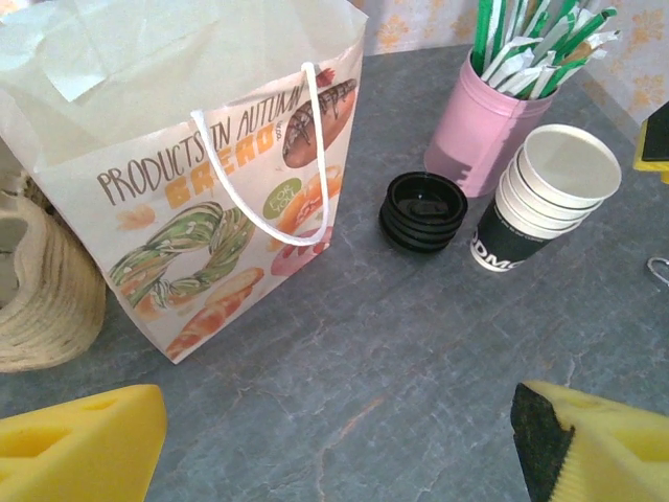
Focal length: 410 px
By how much should the gripper move forward to bring its tips level with the printed paper bag @ x=188, y=178, in mm? Format: JSON
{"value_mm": 145}
If we only count the gripper's forward direction, how far is the cardboard cup carrier @ x=42, y=282 from the fingertips, in mm? Format: JSON
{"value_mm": 168}
Point the gripper at the printed paper bag @ x=188, y=178: going by the camera picture, up or down? Format: JSON
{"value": "up"}
Which way to the printed paper bag @ x=188, y=178 from the tool tip, left or right? Format: JSON
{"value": "left"}
